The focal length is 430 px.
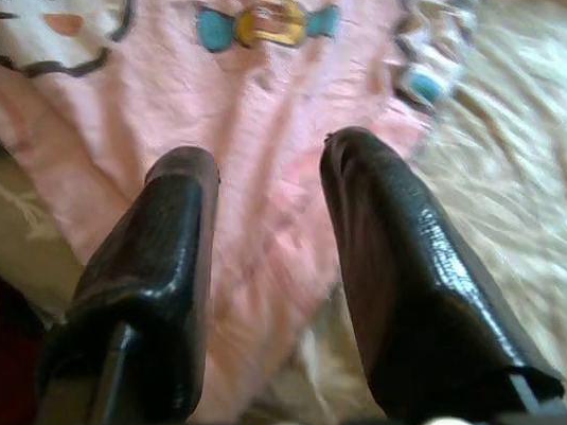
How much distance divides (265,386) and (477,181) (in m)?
0.21

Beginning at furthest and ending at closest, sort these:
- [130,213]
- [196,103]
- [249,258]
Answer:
[196,103]
[249,258]
[130,213]

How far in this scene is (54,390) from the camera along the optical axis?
0.06 meters

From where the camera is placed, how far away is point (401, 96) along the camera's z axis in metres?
0.35

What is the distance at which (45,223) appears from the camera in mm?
304

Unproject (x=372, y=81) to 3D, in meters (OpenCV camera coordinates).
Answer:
(0.074, -0.111, 0.359)

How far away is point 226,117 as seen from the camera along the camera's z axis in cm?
32.1

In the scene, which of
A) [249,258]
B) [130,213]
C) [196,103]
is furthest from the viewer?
[196,103]

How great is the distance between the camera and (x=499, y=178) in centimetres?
32.3

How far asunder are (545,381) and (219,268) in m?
0.22

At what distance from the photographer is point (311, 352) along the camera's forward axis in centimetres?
26.8

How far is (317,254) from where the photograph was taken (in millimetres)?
267

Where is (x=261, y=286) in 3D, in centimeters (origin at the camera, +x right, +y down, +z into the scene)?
(-1.5, 4.6, 25.9)

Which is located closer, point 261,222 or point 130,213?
point 130,213

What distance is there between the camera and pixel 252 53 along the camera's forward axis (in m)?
0.36

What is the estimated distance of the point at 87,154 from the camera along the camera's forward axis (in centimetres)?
30.1

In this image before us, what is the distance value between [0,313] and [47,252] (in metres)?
0.13

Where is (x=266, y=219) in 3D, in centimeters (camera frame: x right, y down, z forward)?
(-1.2, 0.5, 27.8)

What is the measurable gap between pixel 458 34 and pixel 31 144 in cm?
37.7

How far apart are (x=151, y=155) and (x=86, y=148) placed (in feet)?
0.17

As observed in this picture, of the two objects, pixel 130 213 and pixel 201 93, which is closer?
pixel 130 213

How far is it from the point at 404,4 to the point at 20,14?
0.33 meters

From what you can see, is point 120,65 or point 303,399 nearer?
point 303,399
